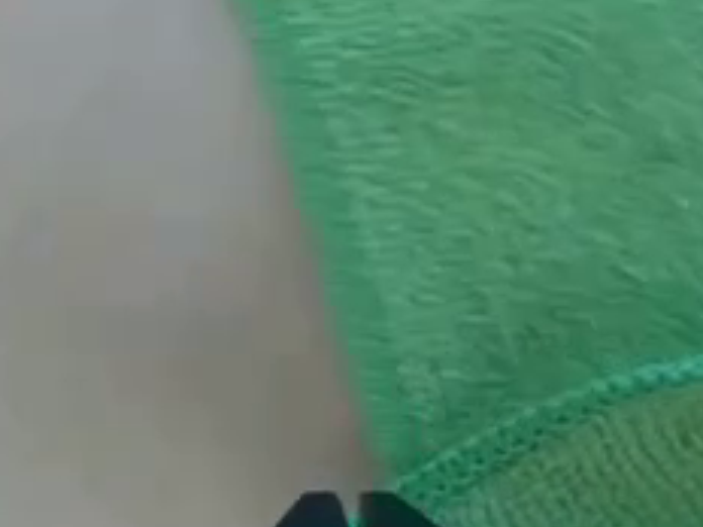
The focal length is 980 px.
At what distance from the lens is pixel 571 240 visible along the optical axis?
0.114 meters

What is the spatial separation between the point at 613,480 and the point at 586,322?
1.8 centimetres

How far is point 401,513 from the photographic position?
0.315 ft

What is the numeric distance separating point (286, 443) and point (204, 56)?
47mm

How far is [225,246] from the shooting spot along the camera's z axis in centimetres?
11.7

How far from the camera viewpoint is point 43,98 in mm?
116

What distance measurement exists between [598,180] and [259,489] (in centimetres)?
5.4

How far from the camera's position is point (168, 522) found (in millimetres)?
122

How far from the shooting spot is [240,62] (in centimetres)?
11.5

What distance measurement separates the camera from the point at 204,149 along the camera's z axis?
11.6cm

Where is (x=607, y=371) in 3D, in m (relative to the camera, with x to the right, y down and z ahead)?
(0.029, 0.012, 0.114)

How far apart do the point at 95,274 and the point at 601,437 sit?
0.063 metres

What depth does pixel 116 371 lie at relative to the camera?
12.0 cm

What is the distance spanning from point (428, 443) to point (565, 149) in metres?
0.037

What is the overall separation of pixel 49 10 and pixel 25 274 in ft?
0.102

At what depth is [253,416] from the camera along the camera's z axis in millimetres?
120

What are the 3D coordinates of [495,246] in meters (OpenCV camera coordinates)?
(0.016, -0.002, 0.114)

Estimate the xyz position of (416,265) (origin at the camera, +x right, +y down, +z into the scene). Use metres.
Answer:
(0.007, 0.000, 0.115)
